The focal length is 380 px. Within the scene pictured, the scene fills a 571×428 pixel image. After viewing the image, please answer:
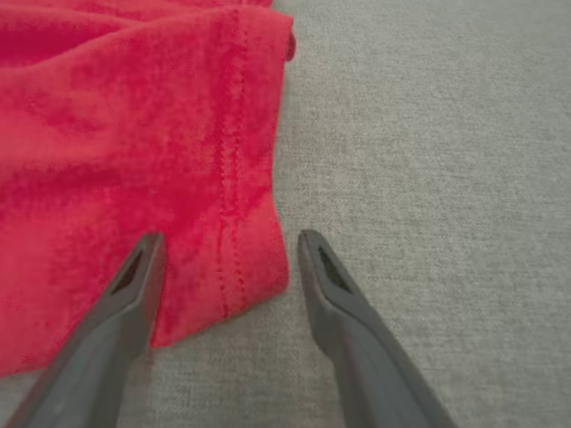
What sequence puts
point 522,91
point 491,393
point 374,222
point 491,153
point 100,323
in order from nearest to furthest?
point 100,323
point 491,393
point 374,222
point 491,153
point 522,91

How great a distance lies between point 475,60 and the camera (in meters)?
0.198

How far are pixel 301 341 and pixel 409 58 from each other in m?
0.152

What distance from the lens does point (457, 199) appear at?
0.136m

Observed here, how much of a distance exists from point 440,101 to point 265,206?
102 millimetres

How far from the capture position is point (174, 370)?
0.300 ft

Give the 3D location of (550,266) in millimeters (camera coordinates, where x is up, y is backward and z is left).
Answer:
(-17, -124, -82)

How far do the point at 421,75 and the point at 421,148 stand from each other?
0.052 meters

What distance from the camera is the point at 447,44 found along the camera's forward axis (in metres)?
0.206

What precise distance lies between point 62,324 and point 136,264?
0.024m

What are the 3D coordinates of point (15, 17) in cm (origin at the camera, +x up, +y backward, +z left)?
(6.6, -11.8, 9.0)

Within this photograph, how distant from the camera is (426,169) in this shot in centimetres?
14.3

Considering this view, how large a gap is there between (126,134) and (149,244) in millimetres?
36

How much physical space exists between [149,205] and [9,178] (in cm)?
3.9

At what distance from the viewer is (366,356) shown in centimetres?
7.4

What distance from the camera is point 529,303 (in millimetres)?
115

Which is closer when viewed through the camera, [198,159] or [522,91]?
[198,159]

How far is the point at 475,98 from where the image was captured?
0.176 metres

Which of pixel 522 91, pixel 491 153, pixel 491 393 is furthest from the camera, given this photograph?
pixel 522 91

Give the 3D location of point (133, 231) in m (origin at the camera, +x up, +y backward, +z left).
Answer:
(-0.005, -0.105, 0.044)

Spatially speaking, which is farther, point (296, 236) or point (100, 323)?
point (296, 236)

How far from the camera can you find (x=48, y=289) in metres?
0.091

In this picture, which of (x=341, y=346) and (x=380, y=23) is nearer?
(x=341, y=346)
